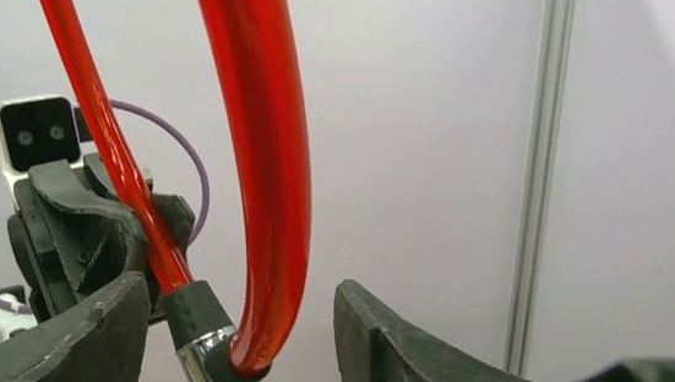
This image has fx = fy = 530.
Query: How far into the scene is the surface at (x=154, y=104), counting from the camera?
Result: Around 684 mm
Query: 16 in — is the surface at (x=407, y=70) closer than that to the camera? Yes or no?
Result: No
